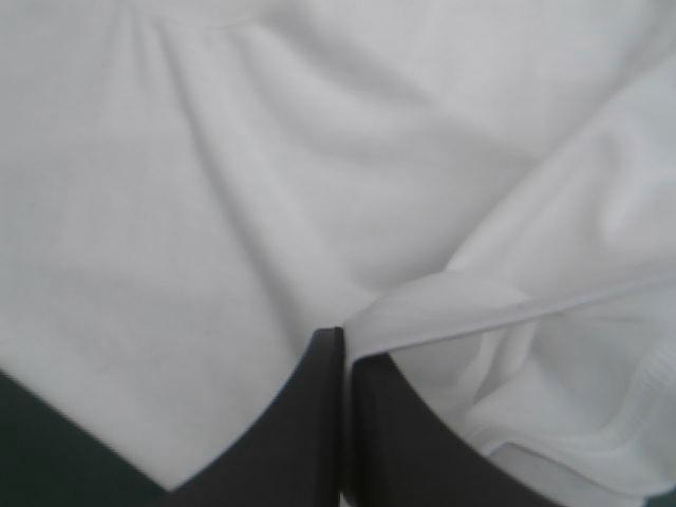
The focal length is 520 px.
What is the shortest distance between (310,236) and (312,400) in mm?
148

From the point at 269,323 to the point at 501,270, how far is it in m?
0.102

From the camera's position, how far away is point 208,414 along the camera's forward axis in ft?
0.775

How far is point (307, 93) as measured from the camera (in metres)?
0.242

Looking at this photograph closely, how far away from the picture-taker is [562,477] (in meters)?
0.196

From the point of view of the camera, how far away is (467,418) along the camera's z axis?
0.209m

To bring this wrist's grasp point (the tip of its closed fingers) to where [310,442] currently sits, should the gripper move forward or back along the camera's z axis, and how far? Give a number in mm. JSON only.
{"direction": "back", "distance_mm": 48}

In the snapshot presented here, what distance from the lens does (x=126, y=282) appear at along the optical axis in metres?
0.259

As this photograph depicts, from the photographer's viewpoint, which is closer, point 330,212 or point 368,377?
point 368,377

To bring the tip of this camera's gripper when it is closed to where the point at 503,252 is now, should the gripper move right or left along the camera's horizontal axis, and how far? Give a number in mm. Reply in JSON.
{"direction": "right", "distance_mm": 67}

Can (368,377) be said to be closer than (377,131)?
Yes

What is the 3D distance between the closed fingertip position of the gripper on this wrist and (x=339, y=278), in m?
0.105

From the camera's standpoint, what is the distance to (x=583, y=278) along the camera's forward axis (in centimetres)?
20.9

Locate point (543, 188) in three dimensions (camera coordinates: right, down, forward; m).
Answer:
(0.085, -0.016, 0.215)

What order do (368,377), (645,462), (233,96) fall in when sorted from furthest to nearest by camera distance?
(233,96) > (645,462) > (368,377)

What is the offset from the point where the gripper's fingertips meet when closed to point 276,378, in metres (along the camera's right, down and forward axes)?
(-0.028, 0.034, 0.107)

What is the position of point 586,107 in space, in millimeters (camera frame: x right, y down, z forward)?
(101, -49, 213)

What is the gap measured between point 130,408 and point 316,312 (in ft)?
0.339

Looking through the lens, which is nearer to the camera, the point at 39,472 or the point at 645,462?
the point at 645,462

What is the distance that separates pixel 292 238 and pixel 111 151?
11.4 cm

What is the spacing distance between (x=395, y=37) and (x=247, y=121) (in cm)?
7.9

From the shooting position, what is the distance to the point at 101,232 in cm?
26.7

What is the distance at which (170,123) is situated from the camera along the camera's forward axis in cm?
26.7

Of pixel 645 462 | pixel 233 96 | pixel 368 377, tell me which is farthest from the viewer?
pixel 233 96

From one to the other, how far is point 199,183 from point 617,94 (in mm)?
188

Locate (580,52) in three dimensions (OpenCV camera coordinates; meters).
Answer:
(0.100, -0.072, 0.216)

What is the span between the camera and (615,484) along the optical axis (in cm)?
19.0
